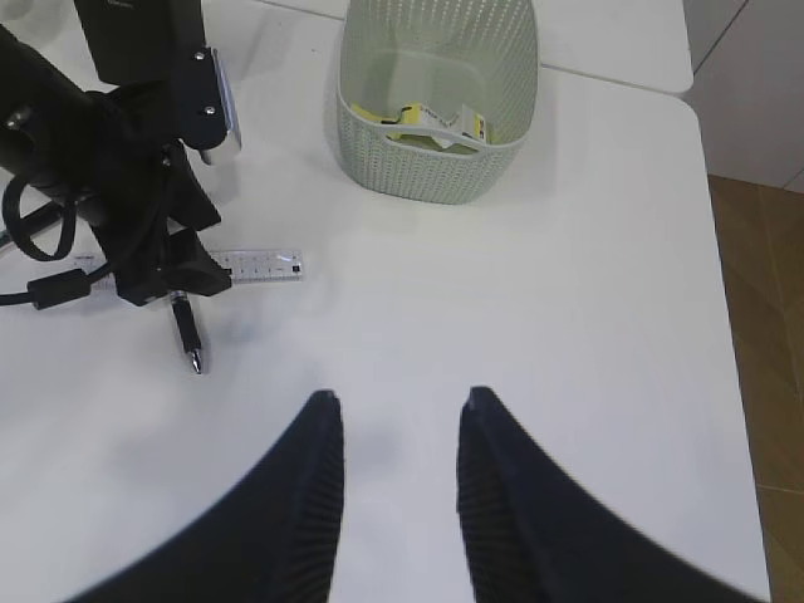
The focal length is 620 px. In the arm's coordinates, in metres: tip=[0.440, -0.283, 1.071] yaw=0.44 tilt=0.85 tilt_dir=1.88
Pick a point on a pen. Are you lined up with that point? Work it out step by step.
Pen: pixel (182, 313)
Where the gripper would land, going straight down: (323, 507)
Gap right in the image ≈ -0.101 m
Gap up in the image ≈ 0.126 m
Image right, in the arm's axes = (cos(yaw), sin(yaw)) = (cos(0.44), sin(0.44)) = (0.905, 0.426)
Image up, in the arm's axes = (-sin(yaw), cos(yaw)) = (-0.426, 0.905)
Move = gap right · image right + gap up · image up = -0.101 · (0.905, 0.426) + 0.126 · (-0.426, 0.905) = (-0.145, 0.071) m
Goal = tip + move = (0.440, -0.283) + (-0.145, 0.071) = (0.295, -0.212) m
Length of the move = √((-0.145)² + 0.071²) = 0.161 m
Lined up (within 0.02 m)? 0.161 ≥ 0.02, so no
